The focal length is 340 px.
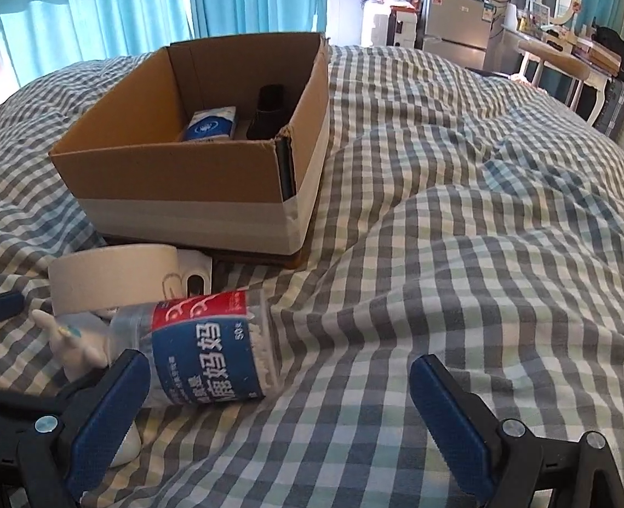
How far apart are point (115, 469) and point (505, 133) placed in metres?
0.557

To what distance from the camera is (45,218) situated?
25.2 cm

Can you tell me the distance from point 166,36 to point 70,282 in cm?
204.2

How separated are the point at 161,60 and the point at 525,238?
399 millimetres

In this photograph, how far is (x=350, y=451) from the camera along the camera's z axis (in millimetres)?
112

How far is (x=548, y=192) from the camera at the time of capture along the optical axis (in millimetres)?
241

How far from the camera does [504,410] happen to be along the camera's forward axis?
0.109 m

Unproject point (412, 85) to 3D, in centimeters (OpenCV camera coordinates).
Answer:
(16.0, -25.8, 46.2)

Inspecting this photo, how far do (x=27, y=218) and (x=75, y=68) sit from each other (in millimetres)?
499

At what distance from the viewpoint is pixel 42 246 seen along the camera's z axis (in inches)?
9.04

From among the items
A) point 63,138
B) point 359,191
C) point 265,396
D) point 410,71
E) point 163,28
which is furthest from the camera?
point 163,28

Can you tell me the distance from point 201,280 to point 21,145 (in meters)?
0.313

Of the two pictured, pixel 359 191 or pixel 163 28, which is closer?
pixel 359 191

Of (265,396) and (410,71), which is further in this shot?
(410,71)

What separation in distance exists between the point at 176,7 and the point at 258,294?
7.458ft

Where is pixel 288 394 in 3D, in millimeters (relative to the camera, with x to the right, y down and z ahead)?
(-11, 72, 163)

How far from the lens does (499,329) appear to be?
0.460ft

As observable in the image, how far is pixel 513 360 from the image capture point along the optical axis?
13.2 cm

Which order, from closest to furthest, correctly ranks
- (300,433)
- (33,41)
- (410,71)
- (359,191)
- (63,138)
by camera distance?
(300,433) < (63,138) < (359,191) < (410,71) < (33,41)

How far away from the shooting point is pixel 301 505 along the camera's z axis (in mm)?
95

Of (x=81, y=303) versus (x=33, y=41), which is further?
(x=33, y=41)

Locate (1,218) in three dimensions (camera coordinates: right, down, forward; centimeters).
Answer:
(-28.2, -3.5, 21.1)

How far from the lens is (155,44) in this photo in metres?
1.455
